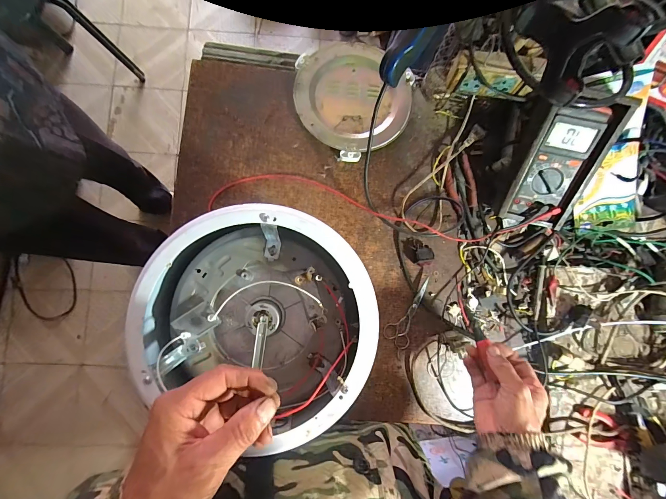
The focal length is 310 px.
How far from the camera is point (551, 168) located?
1.556 feet

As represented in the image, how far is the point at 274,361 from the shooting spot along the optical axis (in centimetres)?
37.5

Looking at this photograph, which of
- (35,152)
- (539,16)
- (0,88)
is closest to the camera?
(539,16)

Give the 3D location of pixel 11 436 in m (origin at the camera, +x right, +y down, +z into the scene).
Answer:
(-1.157, 0.675, 1.100)

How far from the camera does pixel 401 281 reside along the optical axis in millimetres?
523

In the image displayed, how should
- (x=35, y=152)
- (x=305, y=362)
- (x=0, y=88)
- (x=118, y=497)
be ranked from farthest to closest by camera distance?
(x=35, y=152)
(x=0, y=88)
(x=305, y=362)
(x=118, y=497)

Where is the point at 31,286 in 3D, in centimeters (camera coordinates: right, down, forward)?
(-107.9, 13.1, 109.2)

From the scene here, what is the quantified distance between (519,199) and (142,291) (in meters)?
0.55

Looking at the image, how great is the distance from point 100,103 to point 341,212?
1.22 meters

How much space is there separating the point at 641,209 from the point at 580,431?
14.88 inches

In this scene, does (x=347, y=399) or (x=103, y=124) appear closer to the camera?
(x=347, y=399)

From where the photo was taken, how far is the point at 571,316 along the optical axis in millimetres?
497

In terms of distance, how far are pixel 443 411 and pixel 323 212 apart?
0.39 metres

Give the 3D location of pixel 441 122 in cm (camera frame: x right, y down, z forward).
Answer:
(19.7, -23.0, 55.3)

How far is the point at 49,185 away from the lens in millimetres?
517

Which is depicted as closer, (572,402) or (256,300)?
(256,300)

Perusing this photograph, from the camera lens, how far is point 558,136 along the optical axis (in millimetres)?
452

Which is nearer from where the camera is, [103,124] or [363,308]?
[363,308]

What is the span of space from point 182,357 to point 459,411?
0.44 meters

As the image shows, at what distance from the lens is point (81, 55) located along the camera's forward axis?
1.20 metres

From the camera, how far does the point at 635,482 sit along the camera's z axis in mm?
484

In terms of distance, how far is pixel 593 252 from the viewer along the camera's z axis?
0.52 meters

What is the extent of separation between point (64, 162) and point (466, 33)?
0.68 metres
